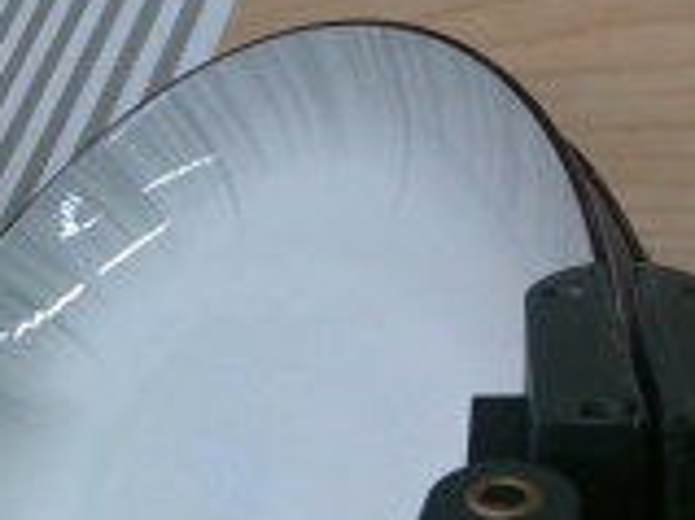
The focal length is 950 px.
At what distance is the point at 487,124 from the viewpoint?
0.17m

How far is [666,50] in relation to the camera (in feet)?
0.66

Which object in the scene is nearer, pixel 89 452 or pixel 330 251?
pixel 330 251

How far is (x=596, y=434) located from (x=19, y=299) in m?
0.18

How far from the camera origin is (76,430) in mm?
223

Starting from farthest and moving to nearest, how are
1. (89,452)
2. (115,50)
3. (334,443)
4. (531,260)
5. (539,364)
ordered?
1. (115,50)
2. (89,452)
3. (334,443)
4. (531,260)
5. (539,364)

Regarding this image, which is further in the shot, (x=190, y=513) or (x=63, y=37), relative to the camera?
(x=63, y=37)

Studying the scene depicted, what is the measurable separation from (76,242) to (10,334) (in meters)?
0.03

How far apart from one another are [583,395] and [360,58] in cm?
12.0

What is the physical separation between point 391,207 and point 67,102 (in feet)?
0.63

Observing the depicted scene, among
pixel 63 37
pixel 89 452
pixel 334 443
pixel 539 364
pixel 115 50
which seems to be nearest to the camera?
pixel 539 364

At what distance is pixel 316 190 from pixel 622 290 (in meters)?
0.11

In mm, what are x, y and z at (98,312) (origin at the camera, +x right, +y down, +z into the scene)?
(-54, 12, 228)

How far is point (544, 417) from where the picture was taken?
0.246 feet

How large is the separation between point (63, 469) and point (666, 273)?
158 millimetres

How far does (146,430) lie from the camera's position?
0.21 metres

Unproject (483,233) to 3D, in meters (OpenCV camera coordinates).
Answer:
(0.025, -0.005, 0.171)

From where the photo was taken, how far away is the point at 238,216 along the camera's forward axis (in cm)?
21.4

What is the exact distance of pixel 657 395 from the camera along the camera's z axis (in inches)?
3.13

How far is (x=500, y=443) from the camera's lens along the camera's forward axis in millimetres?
83

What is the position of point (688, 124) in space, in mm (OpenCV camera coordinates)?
(71, -28, 189)

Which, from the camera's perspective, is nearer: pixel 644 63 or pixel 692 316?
pixel 692 316

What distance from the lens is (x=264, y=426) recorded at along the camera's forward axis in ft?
0.65
